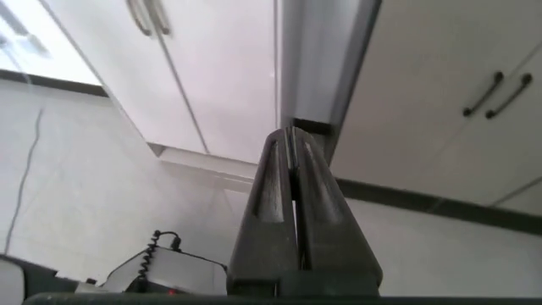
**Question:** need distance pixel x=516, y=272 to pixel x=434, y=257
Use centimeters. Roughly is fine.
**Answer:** About 29 cm

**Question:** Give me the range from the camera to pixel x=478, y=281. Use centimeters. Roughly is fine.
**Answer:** About 98 cm

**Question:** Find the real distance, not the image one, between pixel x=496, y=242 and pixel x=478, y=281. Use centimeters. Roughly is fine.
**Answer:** About 17 cm

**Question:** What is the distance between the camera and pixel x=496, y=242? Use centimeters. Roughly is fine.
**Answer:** About 103 cm

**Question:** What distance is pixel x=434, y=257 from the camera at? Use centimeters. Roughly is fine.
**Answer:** About 102 cm

